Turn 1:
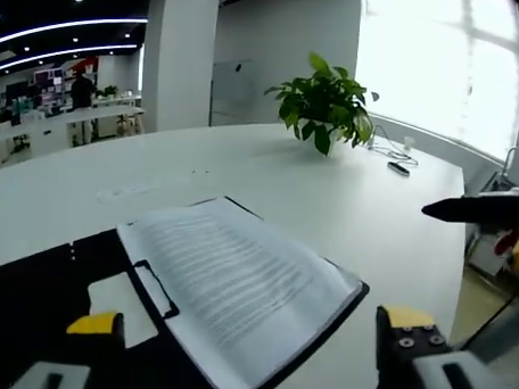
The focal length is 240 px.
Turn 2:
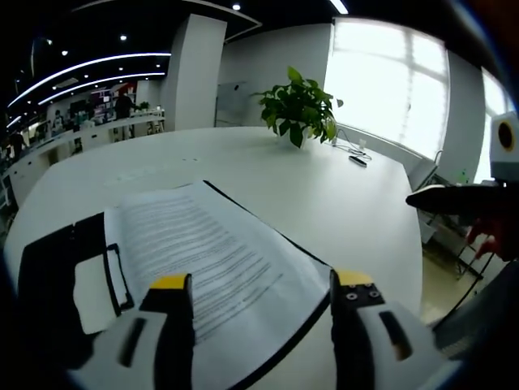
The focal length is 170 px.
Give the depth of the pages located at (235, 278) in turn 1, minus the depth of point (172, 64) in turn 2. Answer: -1670 mm
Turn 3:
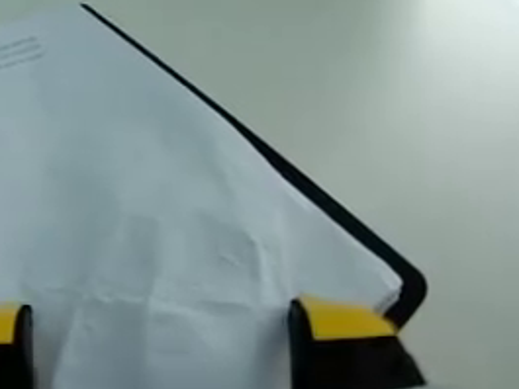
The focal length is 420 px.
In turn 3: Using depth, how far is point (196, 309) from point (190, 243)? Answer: Approximately 26 mm
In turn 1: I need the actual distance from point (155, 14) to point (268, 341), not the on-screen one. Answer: Approximately 3311 mm
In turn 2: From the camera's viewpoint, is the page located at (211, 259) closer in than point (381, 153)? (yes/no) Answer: Yes
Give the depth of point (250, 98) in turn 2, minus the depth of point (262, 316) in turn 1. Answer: 2514 mm
